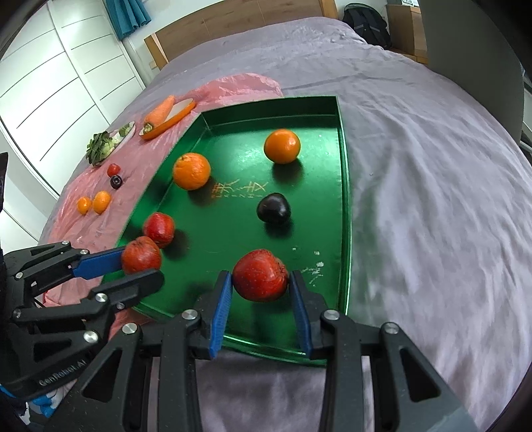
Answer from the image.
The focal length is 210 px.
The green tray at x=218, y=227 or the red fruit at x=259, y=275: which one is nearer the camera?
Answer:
The red fruit.
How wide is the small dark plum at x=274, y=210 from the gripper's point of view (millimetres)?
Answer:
27 mm.
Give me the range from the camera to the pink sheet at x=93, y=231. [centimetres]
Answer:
27.2 cm.
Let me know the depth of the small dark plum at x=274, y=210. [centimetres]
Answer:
16.2 cm.
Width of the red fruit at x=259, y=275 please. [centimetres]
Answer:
3.2 cm.
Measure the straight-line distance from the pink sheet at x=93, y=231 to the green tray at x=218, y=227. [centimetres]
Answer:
26.4 cm.
